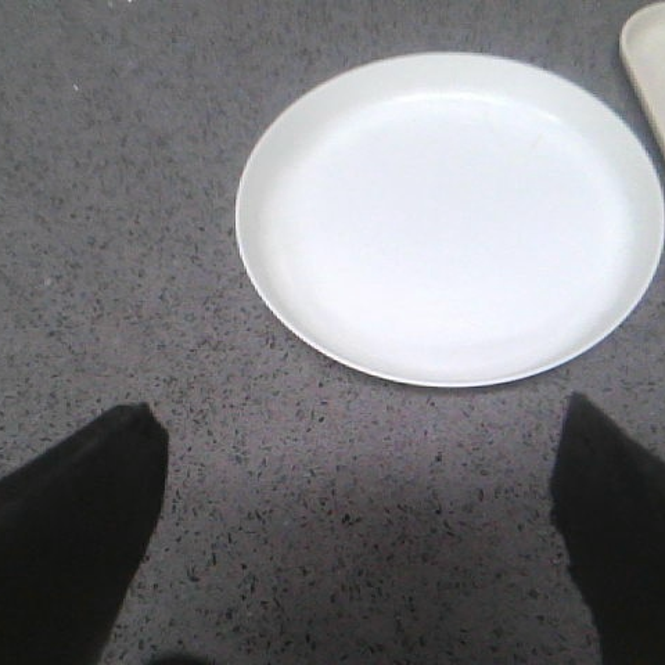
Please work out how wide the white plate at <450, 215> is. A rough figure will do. I'd say 18 cm.
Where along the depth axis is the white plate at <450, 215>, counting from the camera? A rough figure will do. The camera is 32 cm from the white plate at <450, 215>.
